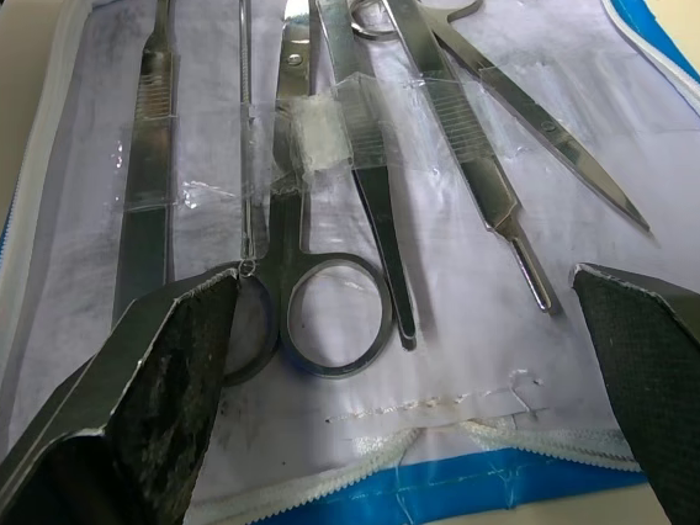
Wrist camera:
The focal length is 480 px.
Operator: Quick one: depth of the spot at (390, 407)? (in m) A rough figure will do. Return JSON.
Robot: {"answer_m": 0.09}
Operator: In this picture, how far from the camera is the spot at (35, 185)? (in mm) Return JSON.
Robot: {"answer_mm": 113}
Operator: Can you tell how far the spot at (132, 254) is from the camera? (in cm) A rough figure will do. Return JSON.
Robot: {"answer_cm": 11}
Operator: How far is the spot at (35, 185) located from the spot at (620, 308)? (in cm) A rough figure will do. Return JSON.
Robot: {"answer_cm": 13}
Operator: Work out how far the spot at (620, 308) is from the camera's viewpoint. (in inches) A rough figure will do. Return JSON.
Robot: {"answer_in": 3}
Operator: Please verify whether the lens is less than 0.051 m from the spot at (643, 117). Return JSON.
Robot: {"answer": false}
